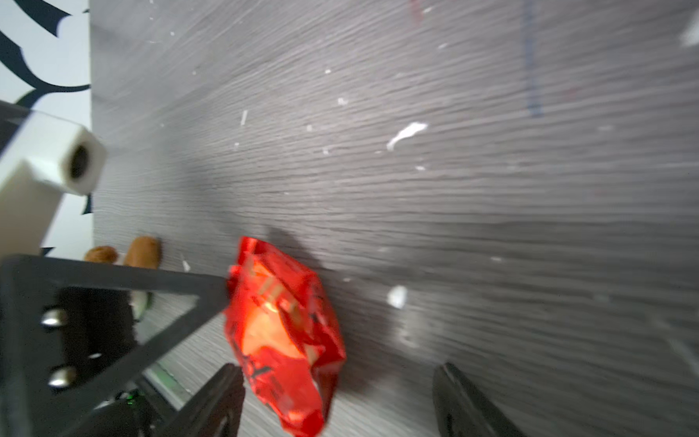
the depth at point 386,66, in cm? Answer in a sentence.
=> In camera coordinates, point 386,66 has a depth of 10.8cm.
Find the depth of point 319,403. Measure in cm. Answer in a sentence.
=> The distance from the camera to point 319,403 is 9.6cm.
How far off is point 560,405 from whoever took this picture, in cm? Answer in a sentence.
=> Seen from the camera, point 560,405 lies at a depth of 7.5cm.
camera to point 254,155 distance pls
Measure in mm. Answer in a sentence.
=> Along the camera's viewing axis, point 254,155 is 157mm out.
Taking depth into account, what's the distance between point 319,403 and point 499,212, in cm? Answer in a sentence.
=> distance from point 319,403 to point 499,212 is roughly 9.0cm
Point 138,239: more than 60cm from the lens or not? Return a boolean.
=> false
